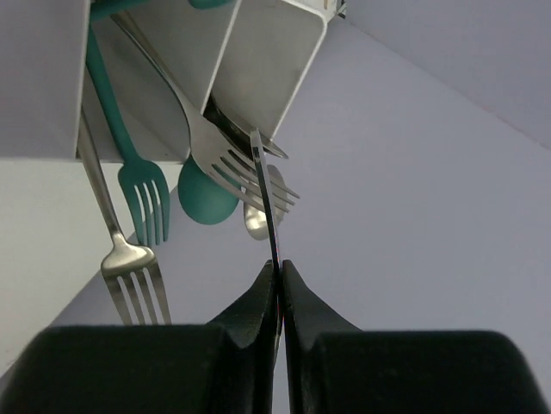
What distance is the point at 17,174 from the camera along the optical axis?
0.244m

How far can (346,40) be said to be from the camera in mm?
528

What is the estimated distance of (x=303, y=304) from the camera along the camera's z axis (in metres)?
0.088

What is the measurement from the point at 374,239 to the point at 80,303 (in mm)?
406

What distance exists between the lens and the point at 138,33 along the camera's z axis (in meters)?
0.155

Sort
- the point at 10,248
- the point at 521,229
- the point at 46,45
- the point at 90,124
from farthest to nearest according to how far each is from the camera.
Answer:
the point at 521,229
the point at 10,248
the point at 90,124
the point at 46,45

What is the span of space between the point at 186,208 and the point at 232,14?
0.330 ft

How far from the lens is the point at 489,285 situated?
453 millimetres

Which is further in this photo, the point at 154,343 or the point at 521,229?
the point at 521,229

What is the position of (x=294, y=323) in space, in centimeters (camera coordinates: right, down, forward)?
(0.3, 2.4, 7.4)

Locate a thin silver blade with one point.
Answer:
[264, 194]

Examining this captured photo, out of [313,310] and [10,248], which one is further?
[10,248]

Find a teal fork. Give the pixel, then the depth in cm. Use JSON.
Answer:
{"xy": [142, 194], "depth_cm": 16.7}

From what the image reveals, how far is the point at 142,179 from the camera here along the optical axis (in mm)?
167

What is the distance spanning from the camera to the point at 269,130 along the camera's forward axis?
0.672 ft

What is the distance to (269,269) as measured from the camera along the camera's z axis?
4.74 inches

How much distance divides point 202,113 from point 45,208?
0.676 feet

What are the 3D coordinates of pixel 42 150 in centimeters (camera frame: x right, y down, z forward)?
(-10.4, -2.7, 14.5)

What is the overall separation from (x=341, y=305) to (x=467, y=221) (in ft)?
0.697

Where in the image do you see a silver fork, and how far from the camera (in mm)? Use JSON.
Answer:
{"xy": [228, 159], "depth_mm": 182}
